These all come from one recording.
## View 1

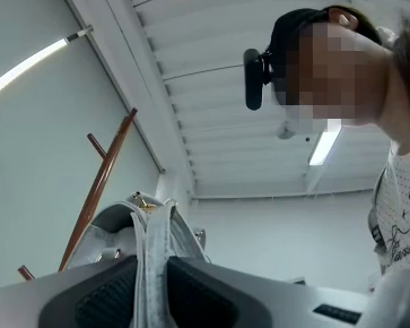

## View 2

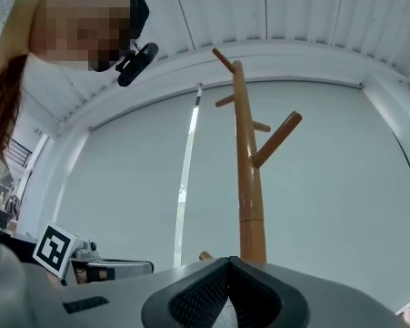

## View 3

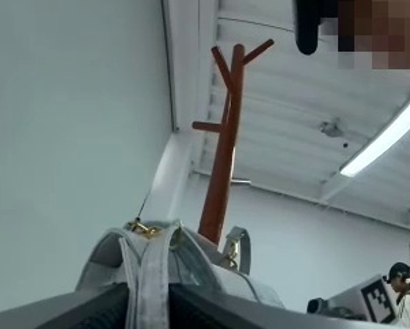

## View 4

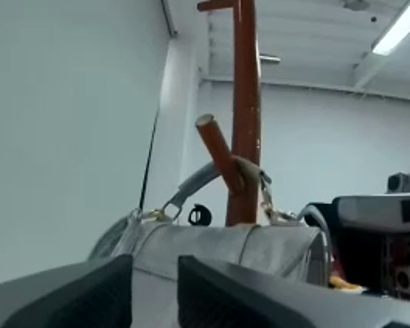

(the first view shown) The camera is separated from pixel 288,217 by 2.8 m.
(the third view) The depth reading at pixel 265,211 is 3.0 m.
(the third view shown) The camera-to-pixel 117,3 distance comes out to 0.7 m.
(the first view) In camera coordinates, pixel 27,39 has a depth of 0.4 m.
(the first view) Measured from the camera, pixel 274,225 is 2.7 m away.
